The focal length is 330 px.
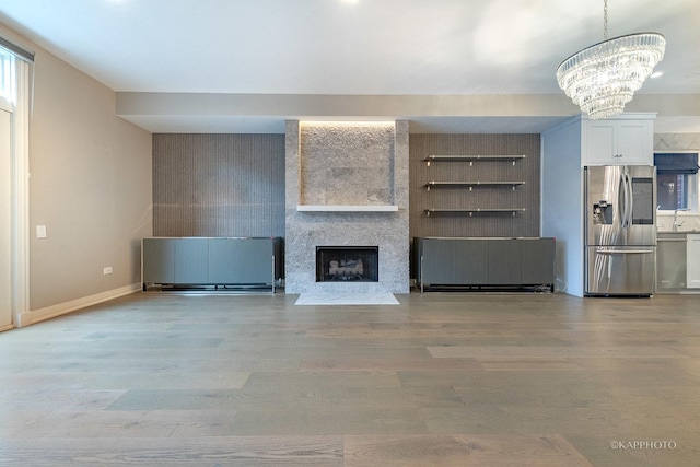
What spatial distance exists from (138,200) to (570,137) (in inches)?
262

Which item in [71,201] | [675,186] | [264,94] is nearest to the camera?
[71,201]

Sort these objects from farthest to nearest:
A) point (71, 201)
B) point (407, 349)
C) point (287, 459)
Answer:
1. point (71, 201)
2. point (407, 349)
3. point (287, 459)

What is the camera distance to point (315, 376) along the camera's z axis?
2.05m

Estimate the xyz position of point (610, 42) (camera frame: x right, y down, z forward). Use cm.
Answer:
(210, -154, 266)

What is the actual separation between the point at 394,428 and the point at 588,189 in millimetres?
4617

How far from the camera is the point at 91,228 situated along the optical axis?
4.20m

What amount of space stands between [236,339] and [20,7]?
3437 millimetres

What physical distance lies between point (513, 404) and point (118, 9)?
13.9ft

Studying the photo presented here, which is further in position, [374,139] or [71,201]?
[374,139]

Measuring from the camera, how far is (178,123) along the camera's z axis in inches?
197

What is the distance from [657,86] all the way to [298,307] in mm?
5627

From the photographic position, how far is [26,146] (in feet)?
10.9

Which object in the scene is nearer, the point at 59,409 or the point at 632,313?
the point at 59,409

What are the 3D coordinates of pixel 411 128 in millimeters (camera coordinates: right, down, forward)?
(990, -1682, 5297)

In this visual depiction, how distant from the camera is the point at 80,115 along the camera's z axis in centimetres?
402

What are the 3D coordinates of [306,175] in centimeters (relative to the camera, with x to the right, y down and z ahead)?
(-66, -89, 508)

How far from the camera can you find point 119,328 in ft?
10.2

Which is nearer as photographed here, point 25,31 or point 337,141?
point 25,31

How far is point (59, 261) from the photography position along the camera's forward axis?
12.1ft

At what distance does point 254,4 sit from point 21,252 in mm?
3244

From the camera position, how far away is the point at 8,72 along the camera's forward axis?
125 inches

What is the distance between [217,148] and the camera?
18.5 ft
